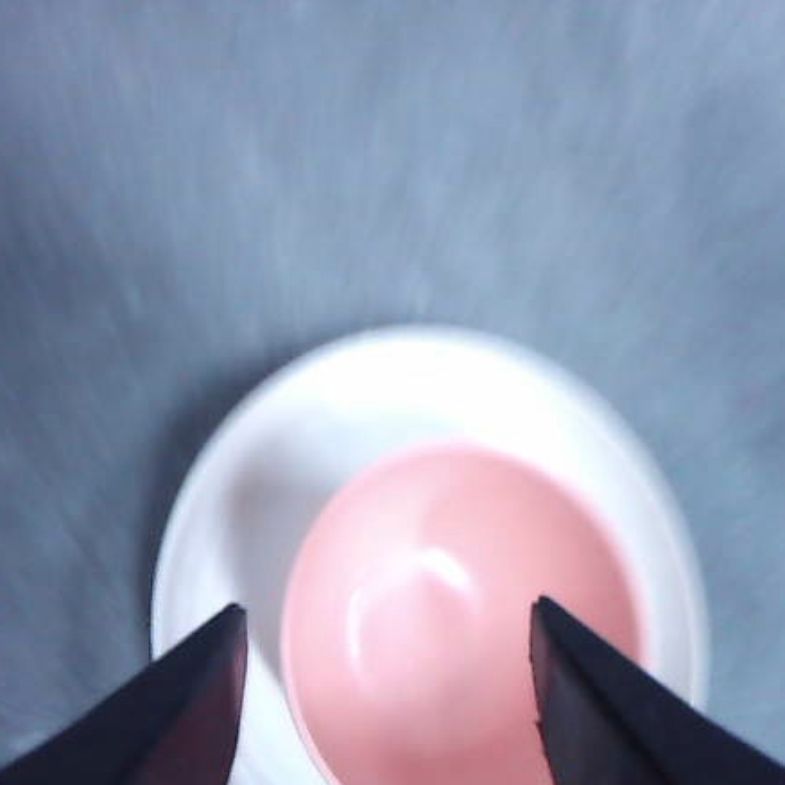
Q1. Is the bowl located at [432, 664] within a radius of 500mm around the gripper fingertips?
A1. Yes.

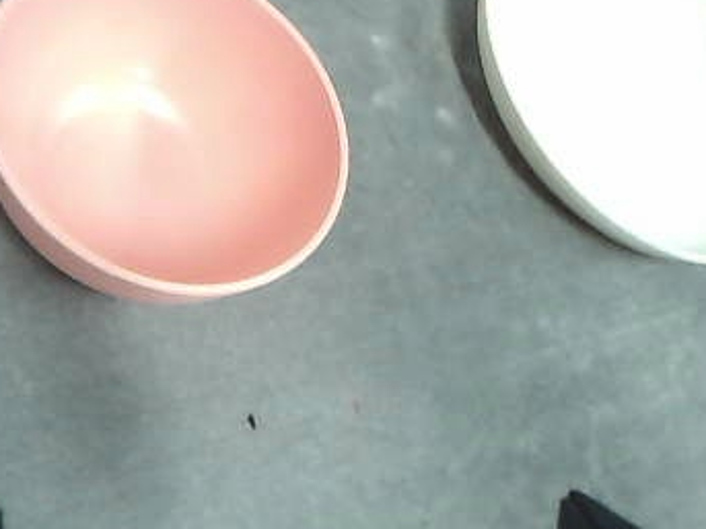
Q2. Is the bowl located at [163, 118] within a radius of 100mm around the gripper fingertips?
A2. No.

